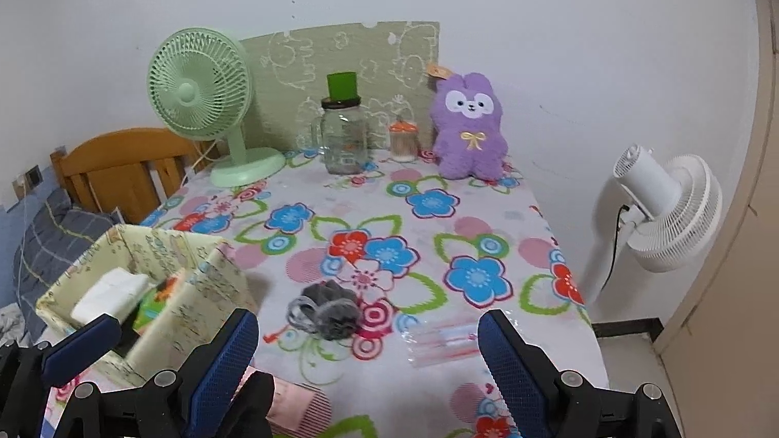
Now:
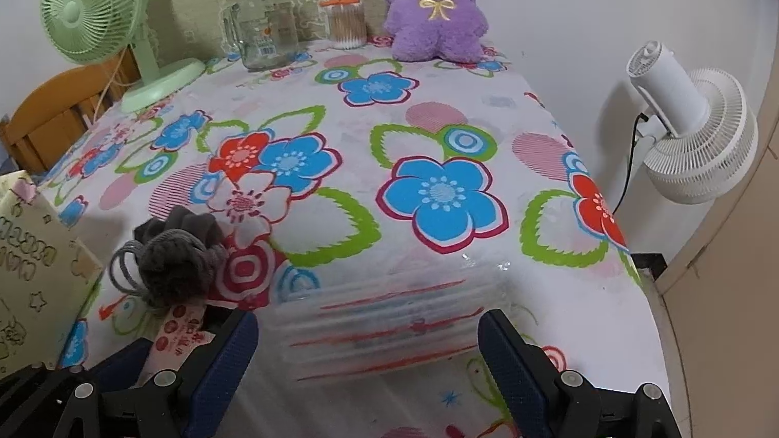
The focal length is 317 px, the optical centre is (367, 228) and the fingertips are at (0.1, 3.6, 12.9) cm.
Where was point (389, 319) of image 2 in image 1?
[458, 334]
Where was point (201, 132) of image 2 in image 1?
[310, 222]
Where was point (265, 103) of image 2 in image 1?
[355, 207]
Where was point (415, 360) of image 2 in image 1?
[470, 352]
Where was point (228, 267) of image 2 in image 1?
[364, 314]
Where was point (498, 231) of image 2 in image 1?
[508, 297]
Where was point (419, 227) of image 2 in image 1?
[467, 295]
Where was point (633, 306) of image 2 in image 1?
[582, 334]
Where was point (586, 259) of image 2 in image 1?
[555, 311]
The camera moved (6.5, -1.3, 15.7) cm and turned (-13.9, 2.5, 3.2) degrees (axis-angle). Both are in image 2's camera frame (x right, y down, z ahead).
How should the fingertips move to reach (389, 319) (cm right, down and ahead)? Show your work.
In image 1: (458, 334)
Lens distortion: too large to triangulate
Depth by eye ≈ 14.1 cm
Right of the camera ≈ 1.0 cm
Down from the camera ≈ 4.2 cm
Offset = (right, down, depth) − fingertips = (1.0, 4.2, 14.1) − (0.1, 3.6, 12.9) = (0.9, 0.6, 1.2) cm
Between the fingers? maybe
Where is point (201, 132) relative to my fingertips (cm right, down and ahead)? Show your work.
In image 1: (310, 222)
Lens distortion: too large to triangulate
Depth by eye ≈ 28.4 cm
Right of the camera ≈ -17.2 cm
Down from the camera ≈ -9.9 cm
Offset = (right, down, depth) − fingertips = (-17.2, -9.9, 28.4) − (0.1, 3.6, 12.9) = (-17.3, -13.5, 15.5) cm
Between the fingers? no
